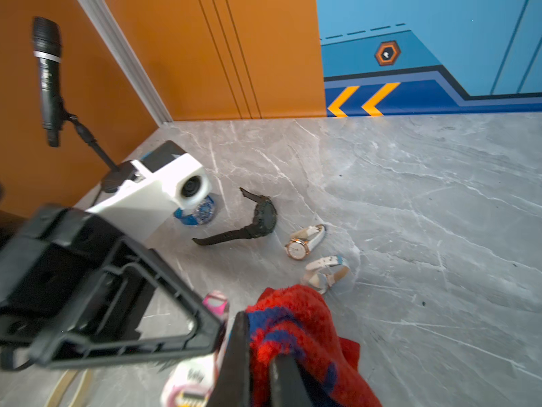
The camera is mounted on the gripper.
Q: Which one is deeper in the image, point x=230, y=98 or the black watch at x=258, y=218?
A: Point x=230, y=98
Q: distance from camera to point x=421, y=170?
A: About 38.5 centimeters
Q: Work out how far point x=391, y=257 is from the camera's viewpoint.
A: About 30.7 centimeters
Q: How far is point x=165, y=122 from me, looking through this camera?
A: About 85.6 centimeters
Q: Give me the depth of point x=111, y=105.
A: About 70.9 centimeters
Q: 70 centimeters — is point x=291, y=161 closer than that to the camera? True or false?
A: True
